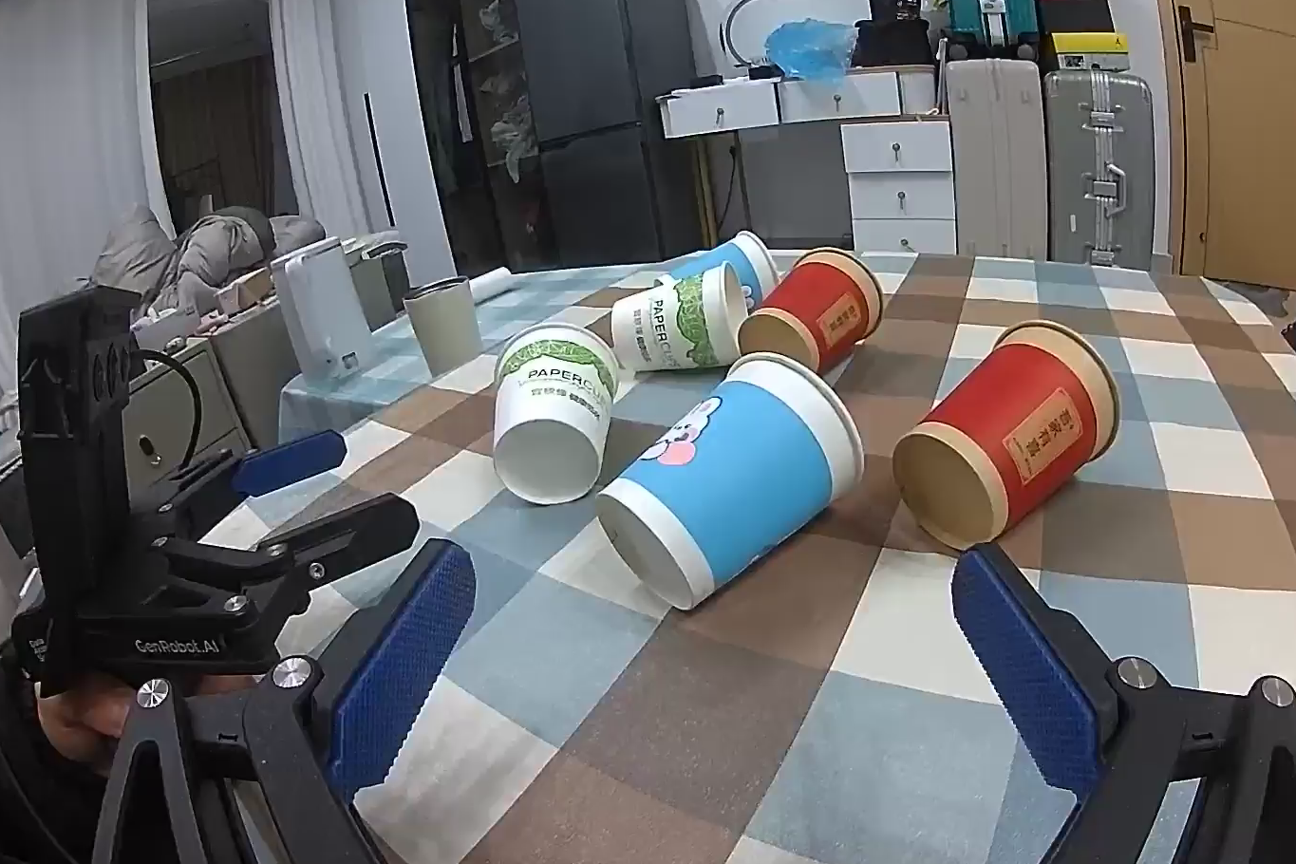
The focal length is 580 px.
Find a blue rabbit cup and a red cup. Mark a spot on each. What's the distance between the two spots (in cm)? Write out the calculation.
Blue rabbit cup: pixel (735, 482), depth ≈ 19.7 cm
Red cup: pixel (1010, 435), depth ≈ 19.1 cm
Offset across the image ≈ 10.1 cm
Depth offset = 19.7 - 19.1 = 0.6 cm
Straight-line distance = sqrt(offset across the image^2 + depth offset^2) = sqrt(10.1^2 + 0.6^2) = 10.1 cm
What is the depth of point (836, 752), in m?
0.14
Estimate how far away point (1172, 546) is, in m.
0.18
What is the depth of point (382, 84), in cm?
228.3
